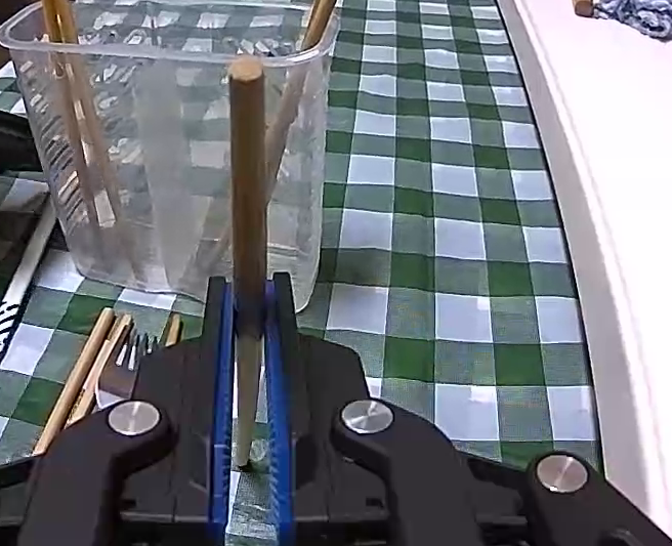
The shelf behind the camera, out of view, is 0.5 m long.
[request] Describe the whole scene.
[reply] A black gripper with blue inner pads holds a wooden stick upright over a green and white checked cloth. Behind it is a clear plastic container with more wooden sticks inside, and a fork lies beside other sticks on the left. A plain pale surface runs along the right side.
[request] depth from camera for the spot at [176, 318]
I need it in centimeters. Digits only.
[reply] 33
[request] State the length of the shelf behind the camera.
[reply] 0.5 m
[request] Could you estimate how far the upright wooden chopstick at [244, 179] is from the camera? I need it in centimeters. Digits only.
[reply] 10
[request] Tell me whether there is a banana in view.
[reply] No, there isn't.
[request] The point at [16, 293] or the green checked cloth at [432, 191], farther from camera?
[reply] green checked cloth
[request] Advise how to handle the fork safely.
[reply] Hold it by the handle, away from the tines.
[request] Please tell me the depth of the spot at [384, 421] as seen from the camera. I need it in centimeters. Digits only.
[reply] 9
